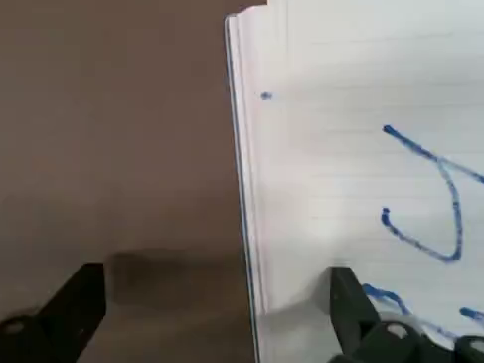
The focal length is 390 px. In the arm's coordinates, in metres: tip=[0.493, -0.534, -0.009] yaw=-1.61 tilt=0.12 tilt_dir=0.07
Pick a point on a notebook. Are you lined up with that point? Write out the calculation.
Notebook: at (394, 90)
Going straight down, the gripper lands at: (219, 270)
Offset right in the image ≈ 0.064 m
Offset up in the image ≈ 0.070 m
Image right, in the arm's axes = (cos(yaw), sin(yaw)) = (cos(-1.61), sin(-1.61)) = (-0.039, -0.999)
Image up, in the arm's axes = (-sin(yaw), cos(yaw)) = (0.999, -0.039)
Move = offset right · image right + offset up · image up = 0.064 · (-0.039, -0.999) + 0.070 · (0.999, -0.039) = (0.067, -0.067) m
Goal = tip + move = (0.493, -0.534) + (0.067, -0.067) = (0.560, -0.601) m
Length of the move = √(0.067² + (-0.067)²) = 0.095 m
Lined up (within 0.02 m)? 0.095 ≥ 0.02, so no
